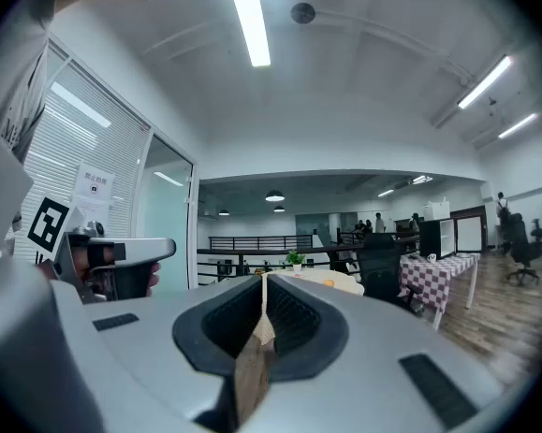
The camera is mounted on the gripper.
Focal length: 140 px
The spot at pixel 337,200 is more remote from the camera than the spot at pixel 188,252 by 5.29 m.
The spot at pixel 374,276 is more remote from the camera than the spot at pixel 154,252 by 1.13 m.
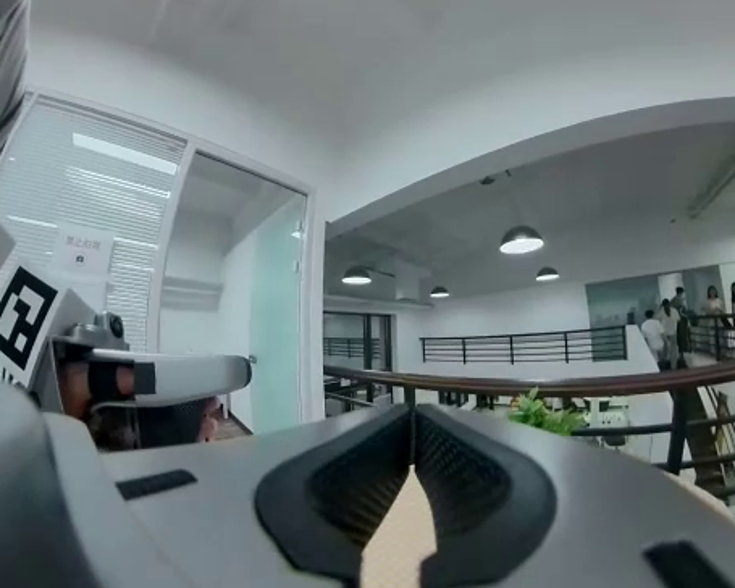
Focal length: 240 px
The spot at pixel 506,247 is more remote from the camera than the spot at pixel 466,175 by 1.20 m.
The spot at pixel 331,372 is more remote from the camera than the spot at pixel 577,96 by 1.17 m.
